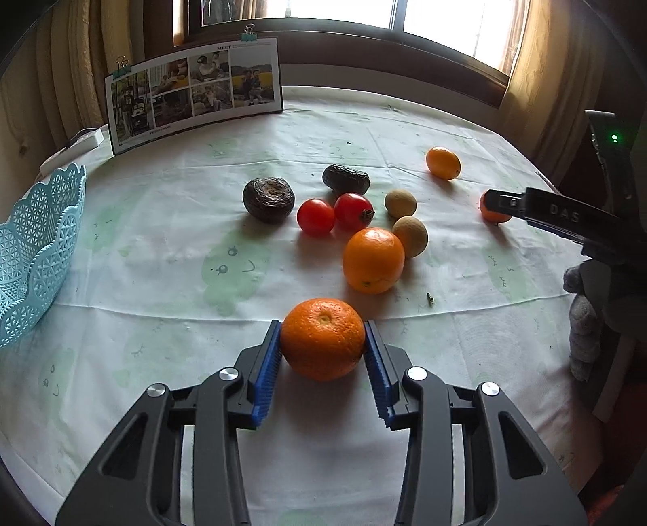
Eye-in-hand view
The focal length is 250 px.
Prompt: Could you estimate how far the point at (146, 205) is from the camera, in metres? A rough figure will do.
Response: 0.19 metres

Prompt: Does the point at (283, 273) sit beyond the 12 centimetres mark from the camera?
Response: Yes

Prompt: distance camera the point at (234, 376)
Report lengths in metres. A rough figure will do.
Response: 0.07 metres

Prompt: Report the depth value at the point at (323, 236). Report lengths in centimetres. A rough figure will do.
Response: 17 centimetres

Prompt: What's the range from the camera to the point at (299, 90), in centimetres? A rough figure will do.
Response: 40 centimetres

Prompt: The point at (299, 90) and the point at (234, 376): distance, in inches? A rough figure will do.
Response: 20 inches

